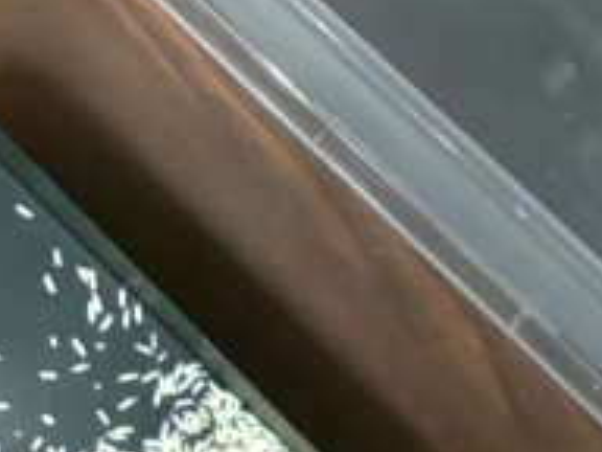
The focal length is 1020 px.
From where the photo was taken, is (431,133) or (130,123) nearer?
(431,133)

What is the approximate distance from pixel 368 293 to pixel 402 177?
0.039 meters

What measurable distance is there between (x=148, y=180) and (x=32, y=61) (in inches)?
2.17

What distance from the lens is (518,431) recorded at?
0.341m

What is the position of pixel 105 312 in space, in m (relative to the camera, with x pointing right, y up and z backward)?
(-0.063, -0.027, -0.321)

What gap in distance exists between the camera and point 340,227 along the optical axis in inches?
13.24

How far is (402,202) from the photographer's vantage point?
33.8 centimetres

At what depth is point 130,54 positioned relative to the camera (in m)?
0.329

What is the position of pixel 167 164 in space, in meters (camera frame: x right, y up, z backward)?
(-0.044, 0.020, -0.330)

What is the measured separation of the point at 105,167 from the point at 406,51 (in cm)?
10.5

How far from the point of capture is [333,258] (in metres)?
0.336

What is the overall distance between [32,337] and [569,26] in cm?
20.0

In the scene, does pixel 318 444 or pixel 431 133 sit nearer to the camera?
pixel 431 133

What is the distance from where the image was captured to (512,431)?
341 millimetres

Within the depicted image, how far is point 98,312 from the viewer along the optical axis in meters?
0.320

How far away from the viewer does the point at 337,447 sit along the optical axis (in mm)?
334

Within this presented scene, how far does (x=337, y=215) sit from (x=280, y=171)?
0.023m

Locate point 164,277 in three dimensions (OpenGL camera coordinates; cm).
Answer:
(-4.5, -1.7, -32.9)

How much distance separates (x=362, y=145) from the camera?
0.329 metres

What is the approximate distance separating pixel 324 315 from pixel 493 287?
54mm
